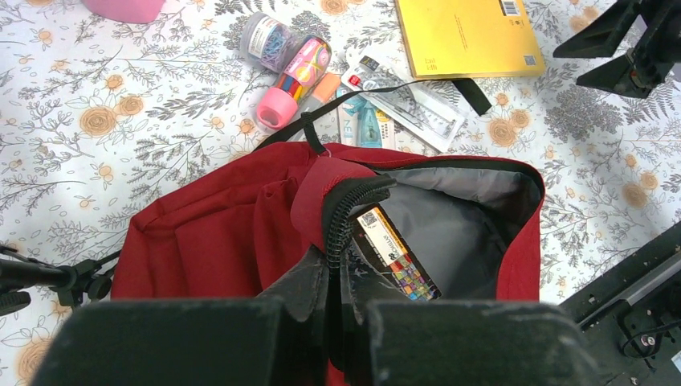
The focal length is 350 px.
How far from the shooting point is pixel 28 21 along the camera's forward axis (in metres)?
0.43

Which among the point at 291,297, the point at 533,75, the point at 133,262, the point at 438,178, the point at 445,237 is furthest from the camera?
the point at 533,75

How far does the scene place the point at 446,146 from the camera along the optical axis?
1.556 ft

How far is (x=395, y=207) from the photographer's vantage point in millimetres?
429

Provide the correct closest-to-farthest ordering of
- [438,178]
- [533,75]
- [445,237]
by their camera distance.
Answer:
[438,178] < [445,237] < [533,75]

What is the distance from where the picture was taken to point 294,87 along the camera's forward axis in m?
0.42

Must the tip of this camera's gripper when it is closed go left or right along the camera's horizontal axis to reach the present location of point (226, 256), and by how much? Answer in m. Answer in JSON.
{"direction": "left", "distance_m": 0.110}

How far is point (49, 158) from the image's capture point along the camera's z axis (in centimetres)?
39.3

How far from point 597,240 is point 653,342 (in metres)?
0.13

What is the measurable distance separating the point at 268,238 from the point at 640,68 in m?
0.46

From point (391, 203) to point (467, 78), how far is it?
234 millimetres

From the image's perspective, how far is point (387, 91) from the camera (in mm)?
472

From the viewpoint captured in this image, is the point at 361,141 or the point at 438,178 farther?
the point at 361,141

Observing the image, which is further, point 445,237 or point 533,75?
point 533,75

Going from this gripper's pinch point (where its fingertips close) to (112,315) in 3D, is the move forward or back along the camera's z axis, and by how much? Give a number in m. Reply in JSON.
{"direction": "back", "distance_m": 0.116}

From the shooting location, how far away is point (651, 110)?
56.0 cm

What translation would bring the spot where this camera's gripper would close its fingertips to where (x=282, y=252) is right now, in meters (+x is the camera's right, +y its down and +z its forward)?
(-0.056, 0.036, 0.190)

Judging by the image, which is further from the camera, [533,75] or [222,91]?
[533,75]

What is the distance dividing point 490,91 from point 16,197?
620 mm

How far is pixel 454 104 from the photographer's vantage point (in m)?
0.50

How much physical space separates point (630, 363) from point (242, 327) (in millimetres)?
575

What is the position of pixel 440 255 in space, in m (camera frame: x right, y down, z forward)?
(0.119, 0.071, 0.419)

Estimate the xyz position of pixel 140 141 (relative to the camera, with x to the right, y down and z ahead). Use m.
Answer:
(-0.244, -0.067, 0.414)

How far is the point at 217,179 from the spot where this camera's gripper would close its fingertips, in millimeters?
240

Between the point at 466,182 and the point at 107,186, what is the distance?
0.41 metres

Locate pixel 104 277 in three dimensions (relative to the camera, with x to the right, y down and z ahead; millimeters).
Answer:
(-228, 78, 328)

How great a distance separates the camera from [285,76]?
426 millimetres
